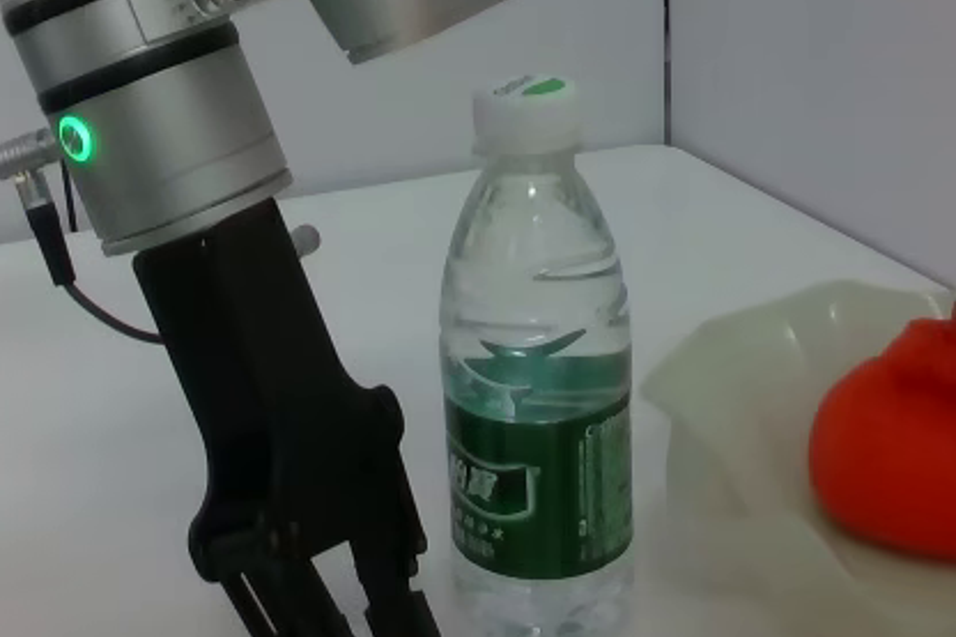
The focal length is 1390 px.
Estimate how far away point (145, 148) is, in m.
0.348
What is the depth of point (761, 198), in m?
0.837
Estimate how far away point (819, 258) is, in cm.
74.1
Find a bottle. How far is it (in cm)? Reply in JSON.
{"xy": [534, 304], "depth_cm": 41.0}
